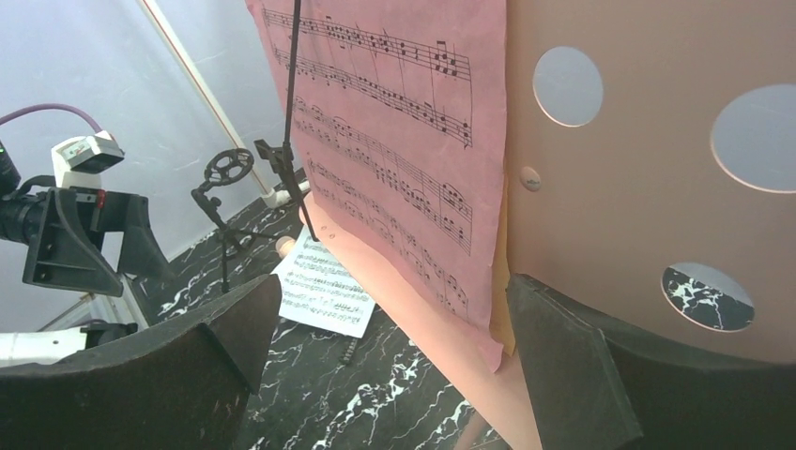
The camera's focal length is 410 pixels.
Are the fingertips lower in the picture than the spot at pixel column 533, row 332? no
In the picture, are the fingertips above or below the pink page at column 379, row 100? below
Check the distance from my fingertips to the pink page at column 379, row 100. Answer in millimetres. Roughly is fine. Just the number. 82
